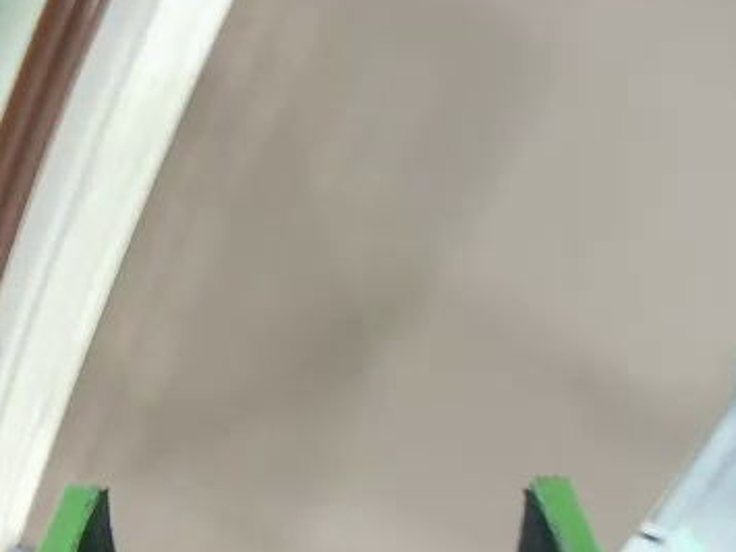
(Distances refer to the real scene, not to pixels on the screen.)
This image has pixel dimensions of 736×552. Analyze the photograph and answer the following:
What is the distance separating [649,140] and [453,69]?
0.113 meters

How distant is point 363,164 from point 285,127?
4.4 cm

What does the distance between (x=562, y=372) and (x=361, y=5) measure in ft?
0.741

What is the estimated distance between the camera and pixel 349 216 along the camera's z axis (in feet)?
1.261

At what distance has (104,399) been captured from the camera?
0.408m

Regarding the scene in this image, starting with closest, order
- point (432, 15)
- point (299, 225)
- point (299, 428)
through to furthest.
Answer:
point (432, 15) < point (299, 225) < point (299, 428)

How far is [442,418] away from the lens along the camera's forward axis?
42.0 centimetres

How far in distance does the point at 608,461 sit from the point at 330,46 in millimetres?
288

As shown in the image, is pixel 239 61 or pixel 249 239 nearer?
pixel 239 61

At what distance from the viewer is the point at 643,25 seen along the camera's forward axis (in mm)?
362

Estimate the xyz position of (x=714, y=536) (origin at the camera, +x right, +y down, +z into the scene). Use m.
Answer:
(0.305, 0.219, 0.577)

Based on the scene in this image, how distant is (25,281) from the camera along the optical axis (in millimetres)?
204

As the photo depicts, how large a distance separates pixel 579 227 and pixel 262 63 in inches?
7.28

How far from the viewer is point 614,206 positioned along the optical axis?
38.9cm

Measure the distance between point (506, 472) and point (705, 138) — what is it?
222mm

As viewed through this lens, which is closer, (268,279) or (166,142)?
(166,142)

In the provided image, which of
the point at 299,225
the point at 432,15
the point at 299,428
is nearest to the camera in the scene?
the point at 432,15

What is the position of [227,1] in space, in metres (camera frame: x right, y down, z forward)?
(-0.066, -0.134, 0.345)

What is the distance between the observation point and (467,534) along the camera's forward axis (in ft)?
1.459

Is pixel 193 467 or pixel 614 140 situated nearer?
pixel 614 140

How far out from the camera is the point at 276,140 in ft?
1.217

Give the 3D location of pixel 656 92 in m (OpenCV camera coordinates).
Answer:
(0.154, -0.096, 0.372)

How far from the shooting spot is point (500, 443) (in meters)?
0.426
